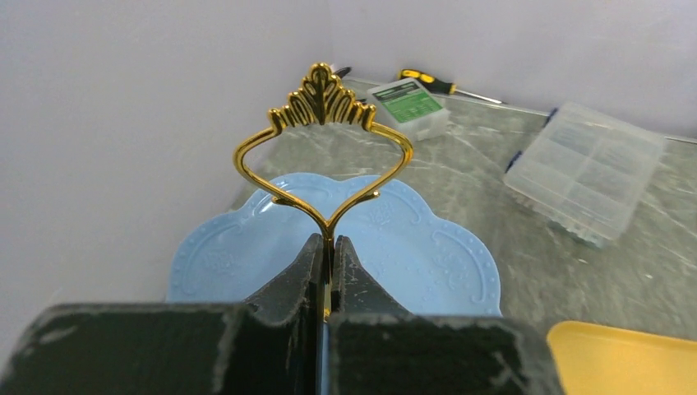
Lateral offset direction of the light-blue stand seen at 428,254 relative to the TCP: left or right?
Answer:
right
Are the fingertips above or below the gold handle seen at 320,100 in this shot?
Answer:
below
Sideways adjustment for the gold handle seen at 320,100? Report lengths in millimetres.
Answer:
left by 2
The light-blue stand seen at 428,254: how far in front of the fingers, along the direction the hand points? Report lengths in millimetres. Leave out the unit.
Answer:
11
